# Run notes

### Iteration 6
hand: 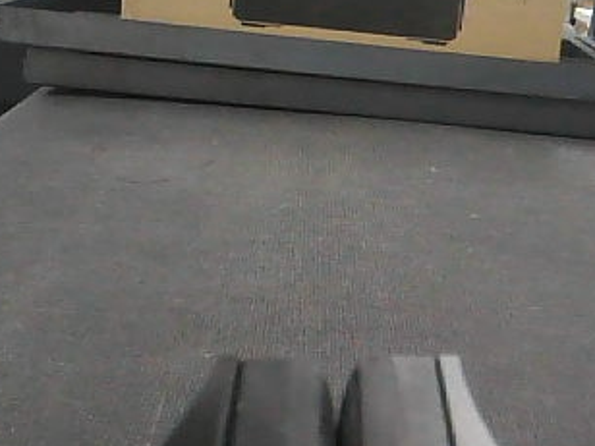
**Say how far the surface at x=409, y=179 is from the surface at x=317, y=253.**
Roughly 19.3 cm.


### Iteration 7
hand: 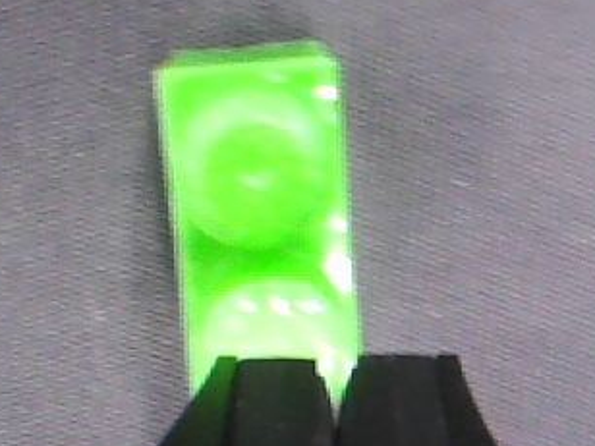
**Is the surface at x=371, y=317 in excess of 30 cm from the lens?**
Nope.

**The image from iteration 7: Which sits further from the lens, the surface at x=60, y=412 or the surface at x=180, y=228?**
The surface at x=60, y=412.

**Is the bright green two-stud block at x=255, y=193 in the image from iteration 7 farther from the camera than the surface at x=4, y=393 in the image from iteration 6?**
Nope.

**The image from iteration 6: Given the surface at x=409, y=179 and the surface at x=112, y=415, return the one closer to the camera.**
The surface at x=112, y=415.

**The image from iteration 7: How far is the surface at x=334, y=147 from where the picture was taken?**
Roughly 16.8 cm.

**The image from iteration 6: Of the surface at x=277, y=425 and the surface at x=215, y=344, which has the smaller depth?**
The surface at x=277, y=425.

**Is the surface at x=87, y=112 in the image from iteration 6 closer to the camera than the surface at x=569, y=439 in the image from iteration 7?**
Nope.

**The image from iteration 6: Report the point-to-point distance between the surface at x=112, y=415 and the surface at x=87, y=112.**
Roughly 51.6 cm.

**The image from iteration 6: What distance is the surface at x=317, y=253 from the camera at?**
Roughly 61.5 cm.

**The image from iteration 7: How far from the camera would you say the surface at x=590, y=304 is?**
Roughly 21.3 cm.

